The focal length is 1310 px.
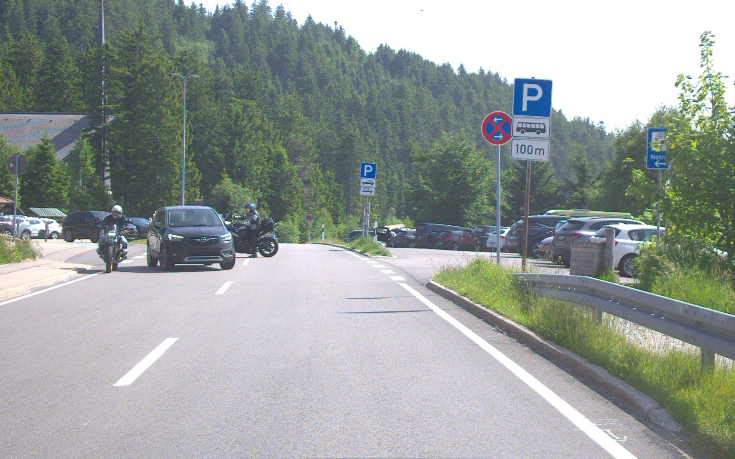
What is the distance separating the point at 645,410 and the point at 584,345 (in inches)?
124

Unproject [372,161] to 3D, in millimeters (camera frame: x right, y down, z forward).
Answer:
(291, -2397, 50291)

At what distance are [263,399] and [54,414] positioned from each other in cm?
165

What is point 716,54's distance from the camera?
23.2 meters

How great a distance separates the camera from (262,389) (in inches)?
430

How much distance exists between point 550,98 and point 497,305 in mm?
3734

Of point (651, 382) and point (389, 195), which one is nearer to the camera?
point (651, 382)

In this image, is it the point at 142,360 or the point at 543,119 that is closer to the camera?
the point at 142,360

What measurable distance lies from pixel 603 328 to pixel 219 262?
65.0ft

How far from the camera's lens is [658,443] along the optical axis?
8.60 m

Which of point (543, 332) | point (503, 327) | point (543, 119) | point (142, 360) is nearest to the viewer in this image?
point (142, 360)

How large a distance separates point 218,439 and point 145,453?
0.70 meters

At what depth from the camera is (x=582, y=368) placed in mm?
11916

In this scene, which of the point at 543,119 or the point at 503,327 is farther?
the point at 543,119

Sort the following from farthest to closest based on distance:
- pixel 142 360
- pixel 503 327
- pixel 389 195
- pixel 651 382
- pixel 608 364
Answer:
pixel 389 195 > pixel 503 327 > pixel 142 360 > pixel 608 364 > pixel 651 382

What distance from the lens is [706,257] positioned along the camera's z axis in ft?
70.5

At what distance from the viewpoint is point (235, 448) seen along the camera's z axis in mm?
8237

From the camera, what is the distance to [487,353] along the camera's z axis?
13689mm

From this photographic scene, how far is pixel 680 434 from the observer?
884 cm

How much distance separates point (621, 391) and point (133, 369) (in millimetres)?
4558

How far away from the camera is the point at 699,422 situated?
8935 mm

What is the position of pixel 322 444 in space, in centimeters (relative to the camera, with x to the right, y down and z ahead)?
(-28, 141, 845)

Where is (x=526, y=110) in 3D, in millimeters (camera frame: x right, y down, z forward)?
(2497, -1747, 20219)
